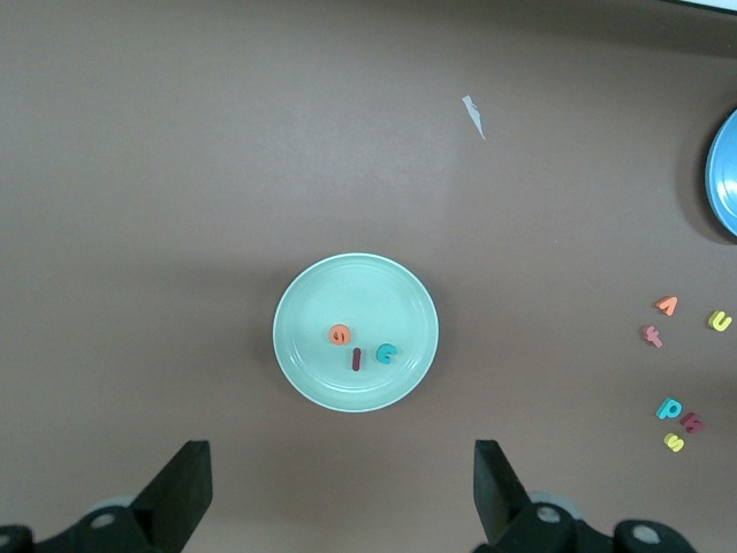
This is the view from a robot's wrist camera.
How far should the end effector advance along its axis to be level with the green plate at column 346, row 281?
Something like 0.383m.
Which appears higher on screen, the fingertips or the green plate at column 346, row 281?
In the photo, the green plate at column 346, row 281 appears higher than the fingertips.
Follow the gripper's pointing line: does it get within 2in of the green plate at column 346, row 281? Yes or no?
Yes
